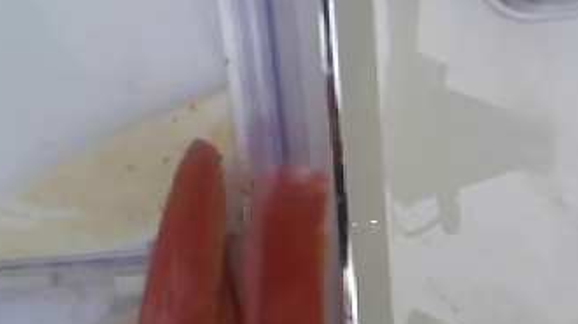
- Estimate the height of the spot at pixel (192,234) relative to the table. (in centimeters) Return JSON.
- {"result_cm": 4.2}
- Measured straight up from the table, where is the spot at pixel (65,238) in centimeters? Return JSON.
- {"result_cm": 0.0}
